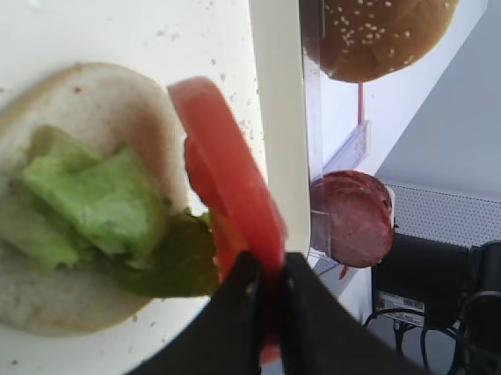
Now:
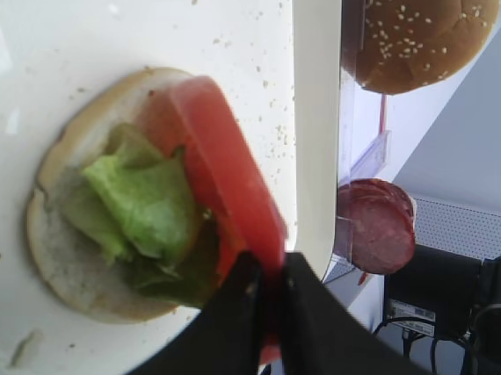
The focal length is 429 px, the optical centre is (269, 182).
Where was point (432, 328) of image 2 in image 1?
[421, 319]
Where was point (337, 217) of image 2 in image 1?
[313, 211]
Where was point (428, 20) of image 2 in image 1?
[388, 4]
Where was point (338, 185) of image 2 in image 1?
[312, 179]
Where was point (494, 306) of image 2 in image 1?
[481, 294]
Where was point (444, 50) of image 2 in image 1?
[407, 34]
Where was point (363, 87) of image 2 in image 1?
[330, 76]
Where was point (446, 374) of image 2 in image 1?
[437, 365]
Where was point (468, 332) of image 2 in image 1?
[457, 321]
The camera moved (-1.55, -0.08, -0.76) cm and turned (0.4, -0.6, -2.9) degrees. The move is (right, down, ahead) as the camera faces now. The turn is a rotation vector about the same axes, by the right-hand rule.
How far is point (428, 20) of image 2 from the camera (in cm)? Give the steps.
In image 1: (388, 4)
Lens distortion: small
With the camera's turn undone = (388, 4) rotated by (-0.4, 0.6, 2.9) degrees = (401, 13)
Disparity in x = 401 - 428 = -27 px
Pixels from centre = 401 - 269 = 132 px
Depth = (focal length * move right - pixels from centre * move ahead) / disparity = (429 * (-1.55) - 132 * (-0.76)) / (-27) = (-664.95 - (-100.32)) / (-27) = -564.63 / (-27) = 20.9 cm
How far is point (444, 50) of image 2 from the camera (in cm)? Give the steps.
In image 1: (407, 34)
Lens distortion: small
With the camera's turn undone = (407, 34) rotated by (-0.4, 0.6, 2.9) degrees = (419, 44)
Disparity in x = 419 - 444 = -25 px
Pixels from centre = 419 - 269 = 150 px
Depth = (focal length * move right - pixels from centre * move ahead) / disparity = (429 * (-1.55) - 150 * (-0.76)) / (-25) = (-664.95 - (-114)) / (-25) = -550.95 / (-25) = 22.0 cm
